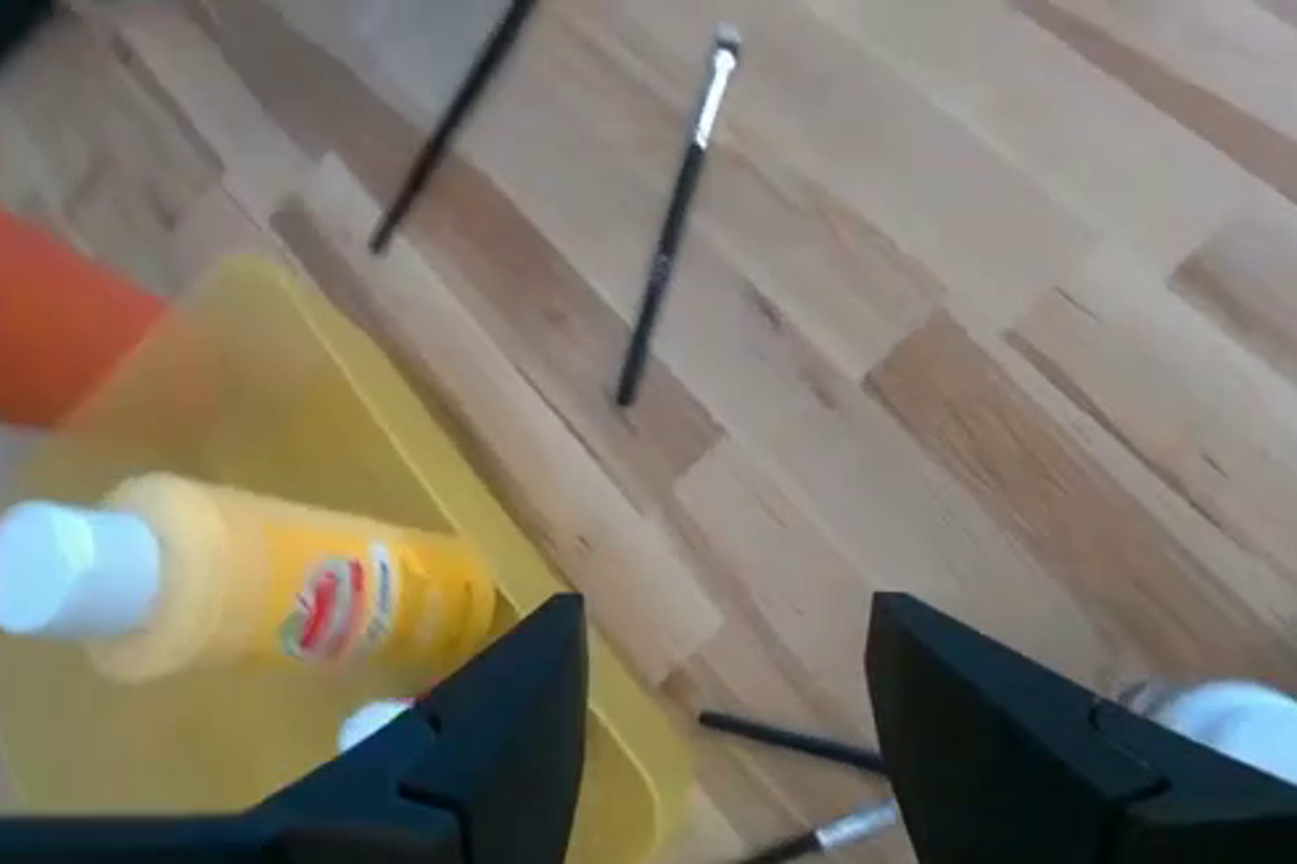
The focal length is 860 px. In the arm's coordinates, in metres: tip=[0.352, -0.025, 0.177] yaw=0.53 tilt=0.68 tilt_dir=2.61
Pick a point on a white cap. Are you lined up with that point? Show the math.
White cap: at (70, 558)
Going straight down, the gripper lands at: (903, 652)
Error right in the image ≈ -0.147 m
Error up in the image ≈ 0.016 m
Image right, in the arm's axes = (cos(yaw), sin(yaw)) = (cos(0.53), sin(0.53)) = (0.863, 0.506)
Image up, in the arm's axes = (-sin(yaw), cos(yaw)) = (-0.506, 0.863)
Move = error right · image right + error up · image up = -0.147 · (0.863, 0.506) + 0.016 · (-0.506, 0.863) = (-0.135, -0.061) m
Target = tip + move = (0.352, -0.025) + (-0.135, -0.061) = (0.217, -0.086) m
Length of the move = √((-0.135)² + (-0.061)²) = 0.148 m
Lined up (within 0.02 m)? 0.148 ≥ 0.02, so no
